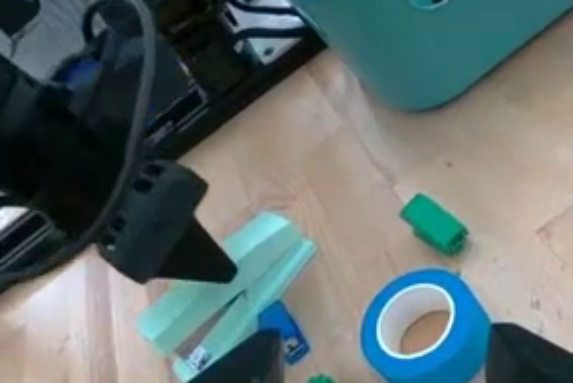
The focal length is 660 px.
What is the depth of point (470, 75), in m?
0.434
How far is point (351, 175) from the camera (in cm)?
46.5
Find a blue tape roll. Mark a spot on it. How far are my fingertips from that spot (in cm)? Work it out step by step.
Where the fingertips would meet: pixel (385, 352), depth ≈ 10.9 cm
Blue tape roll: pixel (428, 373), depth ≈ 31.1 cm
Ahead = object depth − fingertip depth = 31.1 − 10.9 = 20.2 cm
Right of the fingertips ≈ 4.0 cm
Down from the fingertips ≈ 4.5 cm
Straight-line distance = √(ahead² + right² + down²) = √(20.2² + 4.0² + 4.5²) = 21.1 cm
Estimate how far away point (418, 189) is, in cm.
42.1
